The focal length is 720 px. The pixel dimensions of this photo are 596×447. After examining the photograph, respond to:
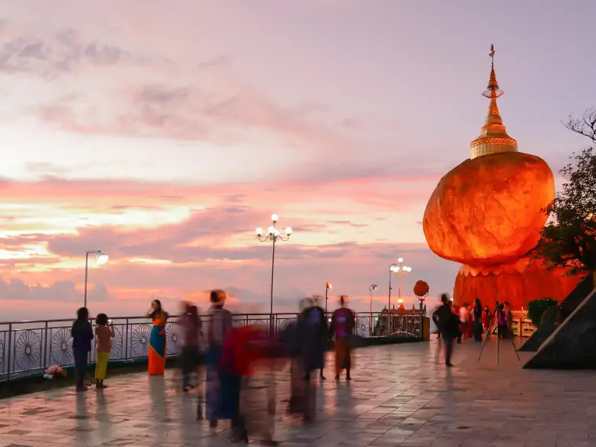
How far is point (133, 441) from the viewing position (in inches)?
314

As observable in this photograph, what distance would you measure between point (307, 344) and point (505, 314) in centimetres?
1657

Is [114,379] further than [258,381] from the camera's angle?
Yes

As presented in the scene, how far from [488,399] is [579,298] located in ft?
40.3

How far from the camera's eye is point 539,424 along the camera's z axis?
898 cm

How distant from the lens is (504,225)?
43.9 metres

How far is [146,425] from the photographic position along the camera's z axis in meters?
9.04

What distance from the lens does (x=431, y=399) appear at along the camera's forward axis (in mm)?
11322

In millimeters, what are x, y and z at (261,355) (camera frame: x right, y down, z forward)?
(-401, 1462, 7981)

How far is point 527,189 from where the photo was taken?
144ft

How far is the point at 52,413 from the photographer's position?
33.5 feet

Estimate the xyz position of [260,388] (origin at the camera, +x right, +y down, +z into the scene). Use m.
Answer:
(-0.42, 1.88, 8.19)

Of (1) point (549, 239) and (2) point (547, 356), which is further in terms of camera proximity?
(1) point (549, 239)

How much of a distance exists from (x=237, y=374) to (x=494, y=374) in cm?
926

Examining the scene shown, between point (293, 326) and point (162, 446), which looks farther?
point (293, 326)

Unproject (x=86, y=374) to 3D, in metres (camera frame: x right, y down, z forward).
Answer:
(-4.33, 3.11, 14.86)

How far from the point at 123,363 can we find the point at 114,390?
364 cm

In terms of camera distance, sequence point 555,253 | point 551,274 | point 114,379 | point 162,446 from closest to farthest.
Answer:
point 162,446 < point 114,379 < point 555,253 < point 551,274

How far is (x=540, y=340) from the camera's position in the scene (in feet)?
73.2

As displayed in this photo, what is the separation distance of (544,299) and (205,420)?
24.4 m

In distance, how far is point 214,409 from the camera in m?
7.91

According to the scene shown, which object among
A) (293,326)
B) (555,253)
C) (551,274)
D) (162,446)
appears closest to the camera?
(162,446)

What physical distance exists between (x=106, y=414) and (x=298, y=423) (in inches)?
111
